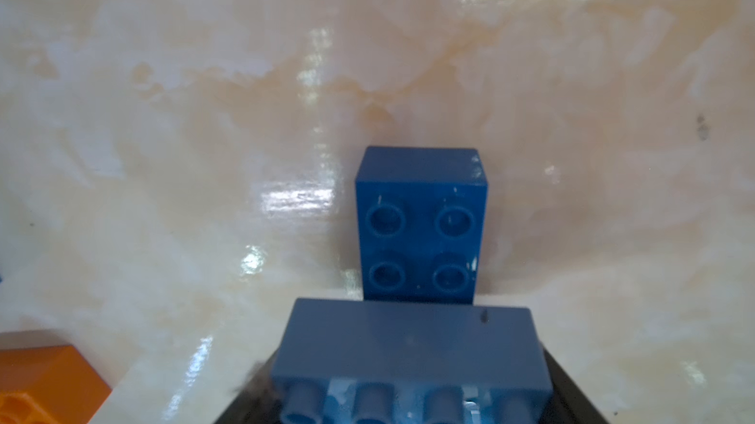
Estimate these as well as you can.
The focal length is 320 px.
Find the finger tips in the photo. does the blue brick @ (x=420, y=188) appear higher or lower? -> Higher
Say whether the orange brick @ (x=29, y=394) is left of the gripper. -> Yes
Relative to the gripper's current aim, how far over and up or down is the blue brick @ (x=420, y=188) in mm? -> Right 3 mm, up 53 mm
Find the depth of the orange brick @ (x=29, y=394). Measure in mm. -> ~119 mm
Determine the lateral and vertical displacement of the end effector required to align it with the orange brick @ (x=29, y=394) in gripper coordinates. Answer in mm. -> Left 139 mm, down 33 mm
